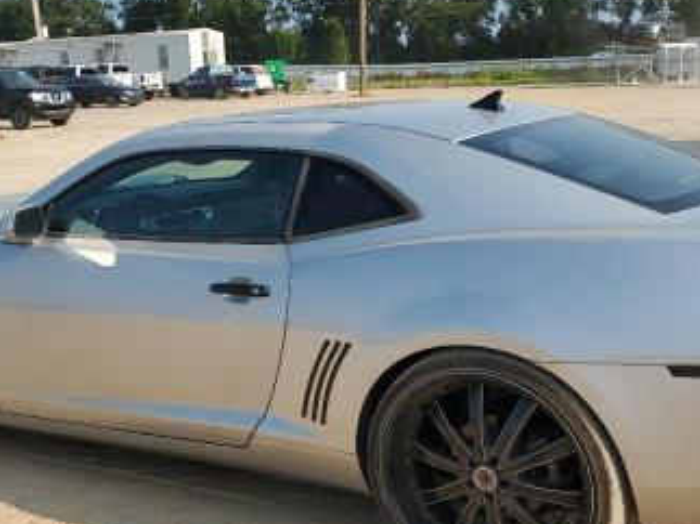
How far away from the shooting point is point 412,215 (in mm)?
3414

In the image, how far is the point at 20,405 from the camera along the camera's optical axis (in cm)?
426

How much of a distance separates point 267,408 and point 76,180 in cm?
124

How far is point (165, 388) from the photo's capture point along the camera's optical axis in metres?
3.82

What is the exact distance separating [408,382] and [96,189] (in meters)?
1.58

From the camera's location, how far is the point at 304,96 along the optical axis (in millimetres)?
52682

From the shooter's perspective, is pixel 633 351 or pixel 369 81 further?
pixel 369 81

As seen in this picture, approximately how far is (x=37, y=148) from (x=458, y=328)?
20.8 metres

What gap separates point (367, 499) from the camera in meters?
4.06

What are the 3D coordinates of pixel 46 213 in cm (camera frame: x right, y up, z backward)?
(-113, 18, -421)

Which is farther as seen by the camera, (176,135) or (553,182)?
(176,135)

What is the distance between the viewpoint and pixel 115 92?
46488mm

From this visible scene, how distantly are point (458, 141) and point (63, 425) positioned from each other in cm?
183

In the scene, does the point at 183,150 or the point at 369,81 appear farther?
the point at 369,81

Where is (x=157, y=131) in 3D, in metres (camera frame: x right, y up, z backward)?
(-0.75, 0.51, -4.39)

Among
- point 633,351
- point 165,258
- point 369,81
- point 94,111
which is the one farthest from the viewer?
point 369,81

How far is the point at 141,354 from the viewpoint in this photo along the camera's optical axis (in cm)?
385

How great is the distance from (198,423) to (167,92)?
54.0 metres

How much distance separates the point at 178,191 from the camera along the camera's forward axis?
422cm

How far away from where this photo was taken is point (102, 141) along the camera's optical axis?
2436 cm

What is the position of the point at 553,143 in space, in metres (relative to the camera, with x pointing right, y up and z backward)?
(0.66, 0.38, -3.73)

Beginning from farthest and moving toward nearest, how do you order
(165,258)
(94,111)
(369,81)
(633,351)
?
(369,81), (94,111), (165,258), (633,351)

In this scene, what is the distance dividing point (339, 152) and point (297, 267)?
0.40m
